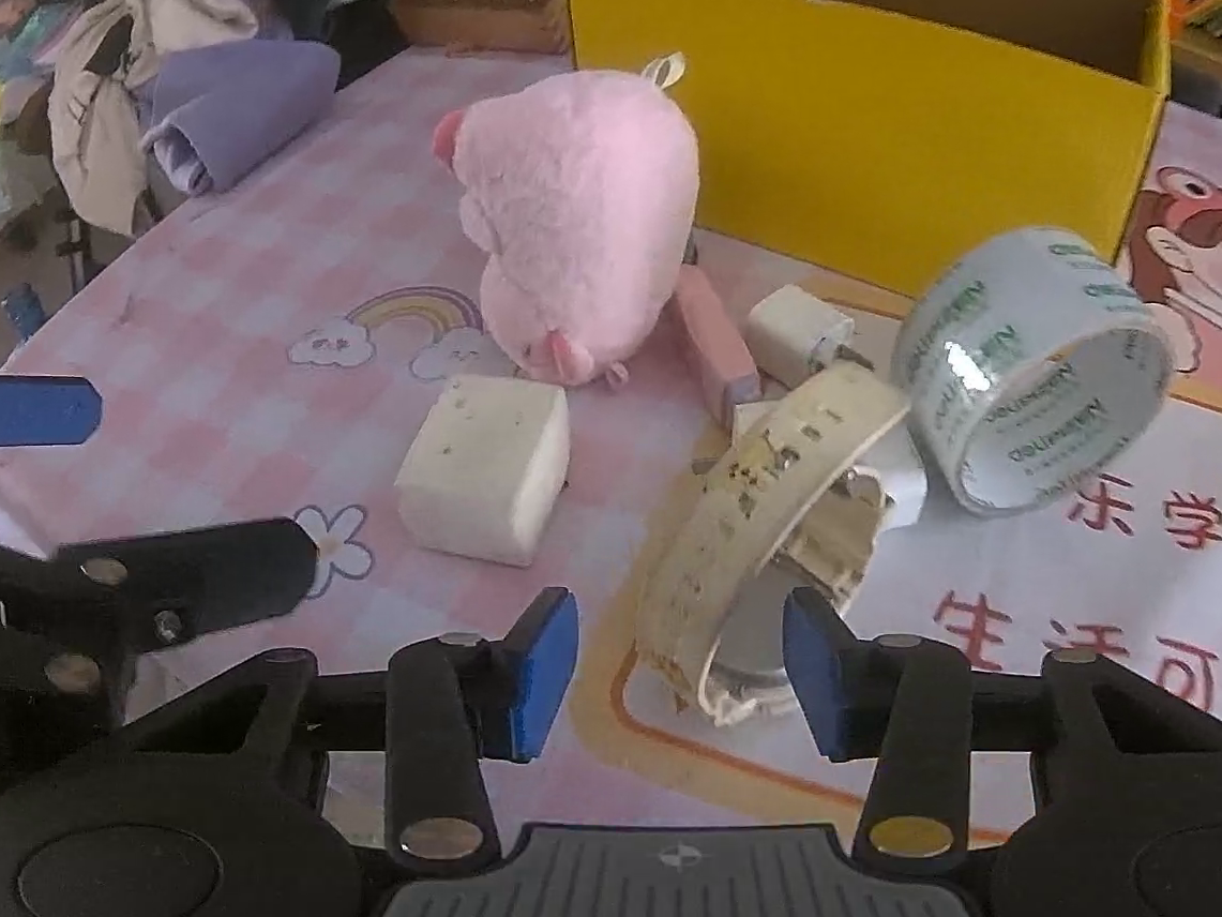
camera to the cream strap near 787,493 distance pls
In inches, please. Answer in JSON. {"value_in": 6.2}
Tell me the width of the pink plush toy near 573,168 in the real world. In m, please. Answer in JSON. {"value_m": 0.072}
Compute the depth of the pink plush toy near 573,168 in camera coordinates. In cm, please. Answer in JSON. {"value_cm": 23.3}
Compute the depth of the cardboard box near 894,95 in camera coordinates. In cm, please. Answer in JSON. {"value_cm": 26.1}
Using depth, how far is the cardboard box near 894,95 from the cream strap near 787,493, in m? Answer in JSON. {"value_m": 0.175}
